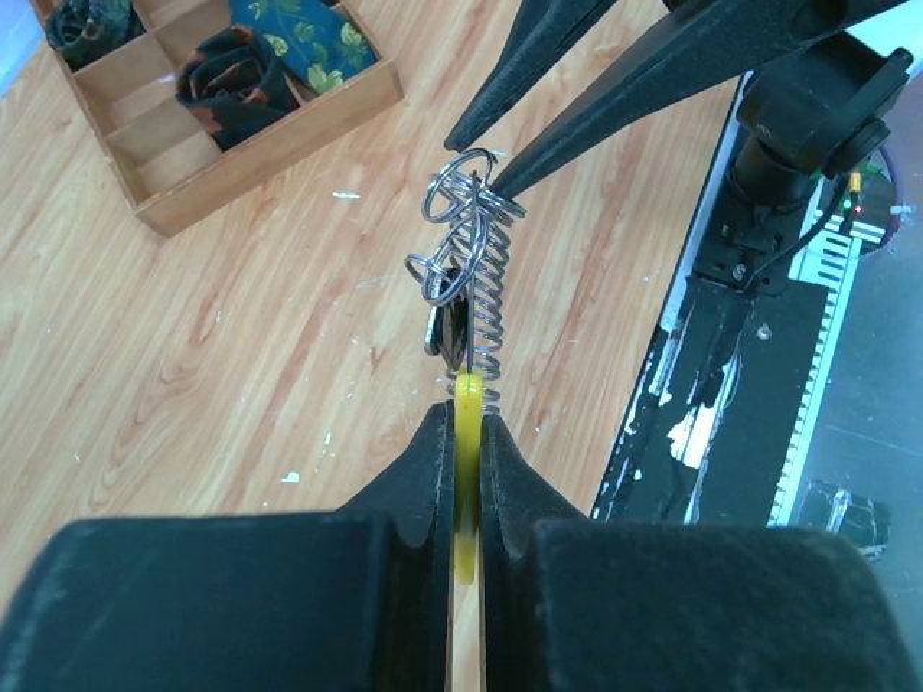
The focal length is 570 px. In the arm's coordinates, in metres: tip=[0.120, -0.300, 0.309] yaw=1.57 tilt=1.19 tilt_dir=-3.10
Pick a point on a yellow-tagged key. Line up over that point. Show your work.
Yellow-tagged key: pixel (469, 385)
Spot straight below the gripper: (467, 421)
Error right in the picture ≈ 0.004 m
Error up in the picture ≈ 0.001 m
Picture right, in the arm's axes = (cos(yaw), sin(yaw)) = (cos(1.57), sin(1.57)) = (0.001, 1.000)
Picture up, in the arm's axes = (-sin(yaw), cos(yaw)) = (-1.000, 0.001)
Move = error right × picture right + error up × picture up = 0.004 × (0.001, 1.000) + 0.001 × (-1.000, 0.001) = (-0.001, 0.004) m
Target = tip + move = (0.120, -0.300) + (-0.001, 0.004) = (0.119, -0.296) m
Distance to move = √((-0.001)² + 0.004²) = 0.004 m
Already lined up (within 0.02 m)? 0.004 < 0.02, so yes
